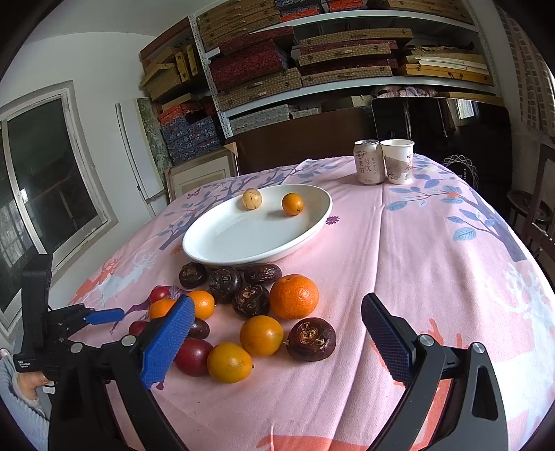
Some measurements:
If you set aside whichever of the yellow fruit at (x=261, y=335) and the paper cup at (x=398, y=151) is farther from the camera, is the paper cup at (x=398, y=151) what remains? Return JSON. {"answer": "no"}
To make the yellow fruit at (x=261, y=335) bump the paper cup at (x=398, y=151) by a sideways shove, should the shove go leftward or rightward, as the camera sees it? Return JSON. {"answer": "rightward"}
If the items were numbered upward starting from the bottom of the picture, which of the small orange at (x=293, y=296) or the paper cup at (x=398, y=151) gets the smaller number? Return JSON. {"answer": "the small orange"}
After rotating the image a quarter turn to the right, would the yellow fruit at (x=261, y=335) sit above or below the paper cup at (x=398, y=151)? Return JSON. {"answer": "above"}
If you index the photo as a matrix with rows counted from the top, does the paper cup at (x=398, y=151) sit in a later row than the small orange at (x=293, y=296)? Return JSON. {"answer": "no"}
With +z pointing forward from the camera, does the paper cup at (x=398, y=151) have the lesser z coordinate compared with the small orange at (x=293, y=296)? Return JSON. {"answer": "no"}
